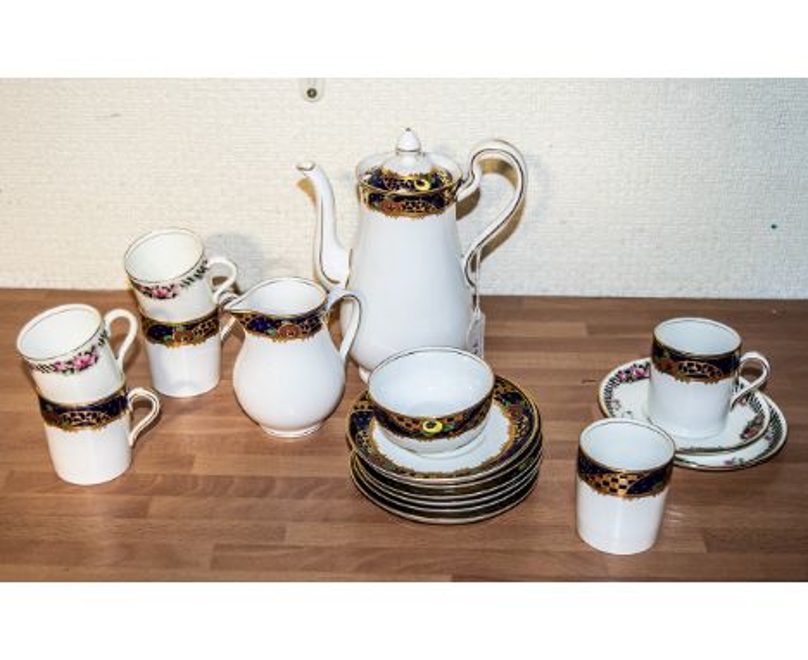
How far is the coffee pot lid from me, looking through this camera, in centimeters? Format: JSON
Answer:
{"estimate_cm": 106.7}
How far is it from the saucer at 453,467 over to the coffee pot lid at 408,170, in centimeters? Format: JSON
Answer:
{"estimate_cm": 20.1}
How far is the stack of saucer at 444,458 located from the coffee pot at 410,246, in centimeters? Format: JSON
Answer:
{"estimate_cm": 14.9}
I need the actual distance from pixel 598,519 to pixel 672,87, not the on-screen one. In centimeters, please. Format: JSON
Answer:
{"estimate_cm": 35.1}
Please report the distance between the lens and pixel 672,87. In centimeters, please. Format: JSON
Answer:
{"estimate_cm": 116.6}
